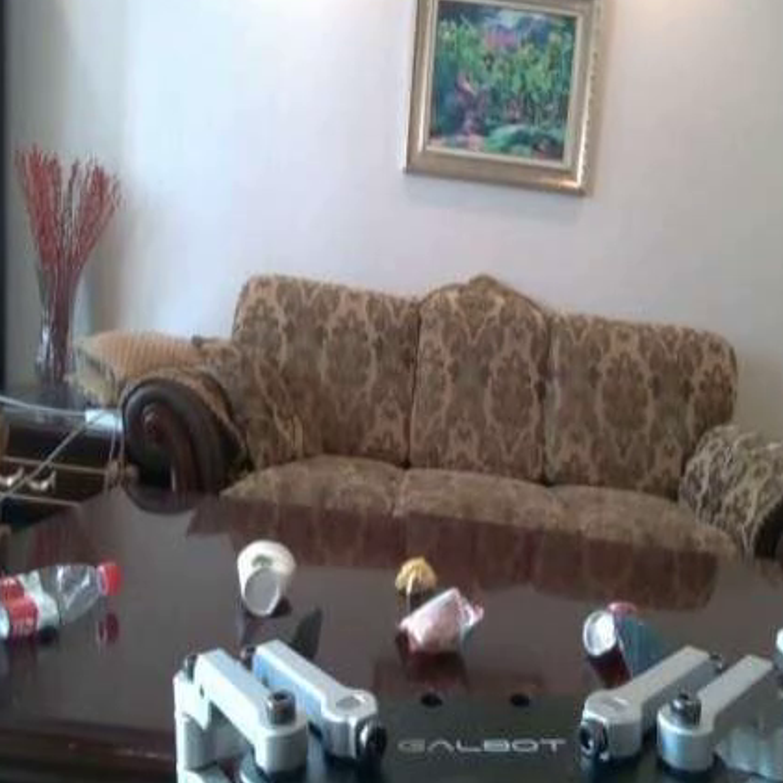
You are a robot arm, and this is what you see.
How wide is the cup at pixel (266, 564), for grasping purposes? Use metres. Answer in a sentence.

To grasp the cup at pixel (266, 564), the gripper must open about 0.072 m.

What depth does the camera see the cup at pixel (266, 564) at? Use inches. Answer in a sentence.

The cup at pixel (266, 564) appears at a camera distance of 35.0 in.

